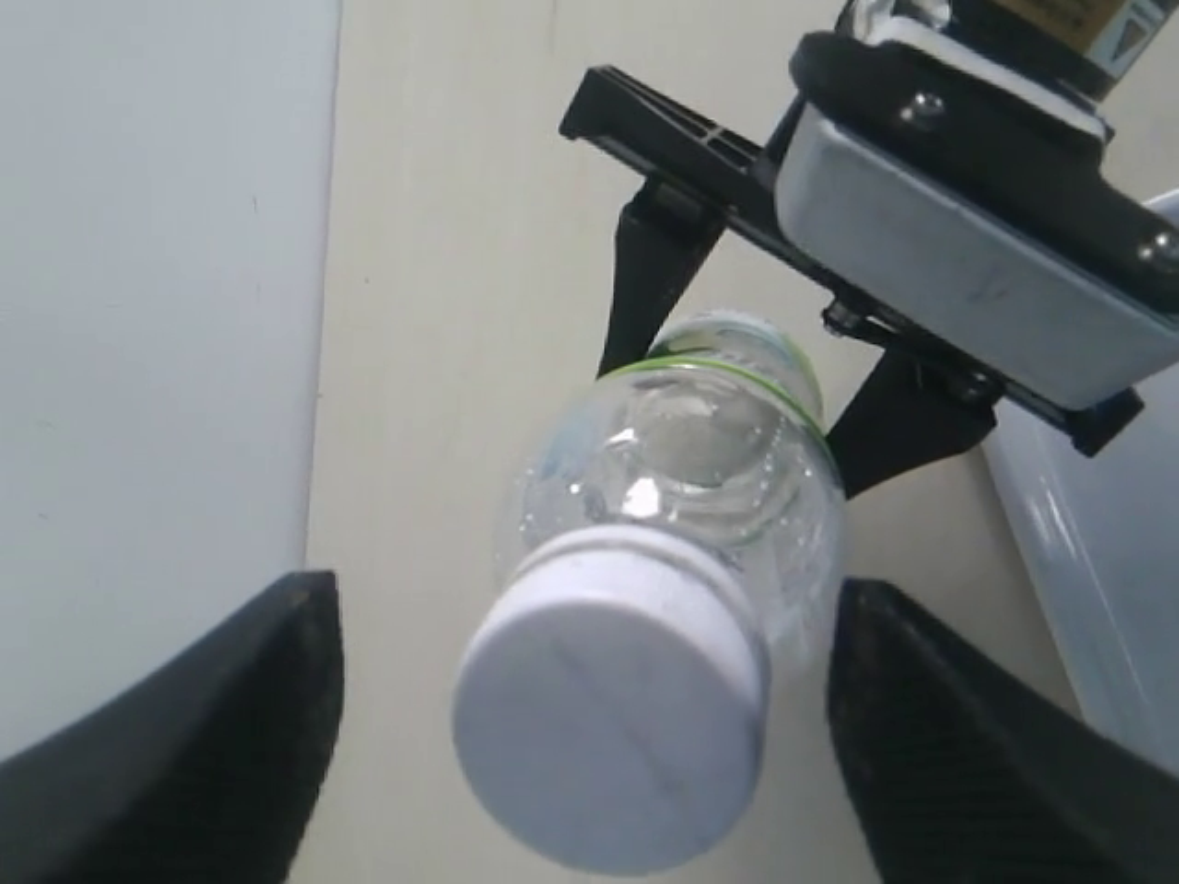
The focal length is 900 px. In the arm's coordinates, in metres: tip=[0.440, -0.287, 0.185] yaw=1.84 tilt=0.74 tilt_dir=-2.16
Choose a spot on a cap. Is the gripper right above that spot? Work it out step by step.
Cap: at (608, 728)
Spot straight below the gripper: (597, 643)
Gap right in the picture ≈ 0.009 m
Gap up in the picture ≈ -0.008 m
Picture right, in the arm's axes = (cos(yaw), sin(yaw)) = (cos(1.84), sin(1.84)) = (-0.266, 0.964)
Picture up, in the arm's axes = (-sin(yaw), cos(yaw)) = (-0.964, -0.266)
Move = gap right × picture right + gap up × picture up = 0.009 × (-0.266, 0.964) + (-0.008) × (-0.964, -0.266) = (0.005, 0.011) m
New position = tip + move = (0.440, -0.287) + (0.005, 0.011) = (0.445, -0.276) m
Distance to move = √(0.005² + 0.011²) = 0.012 m
Lined up (within 0.02 m)? 0.012 < 0.02, so yes
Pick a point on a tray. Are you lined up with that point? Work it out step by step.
Tray: at (1106, 553)
Spot straight below the gripper: (597, 643)
Gap right in the picture ≈ 0.055 m
Gap up in the picture ≈ 0.014 m
Picture right, in the arm's axes = (cos(yaw), sin(yaw)) = (cos(1.84), sin(1.84)) = (-0.266, 0.964)
Picture up, in the arm's axes = (-sin(yaw), cos(yaw)) = (-0.964, -0.266)
Move = gap right × picture right + gap up × picture up = 0.055 × (-0.266, 0.964) + 0.014 × (-0.964, -0.266) = (-0.028, 0.049) m
New position = tip + move = (0.440, -0.287) + (-0.028, 0.049) = (0.412, -0.238) m
Distance to move = √((-0.028)² + 0.049²) = 0.056 m
Lined up (within 0.02 m)? 0.056 ≥ 0.02, so no
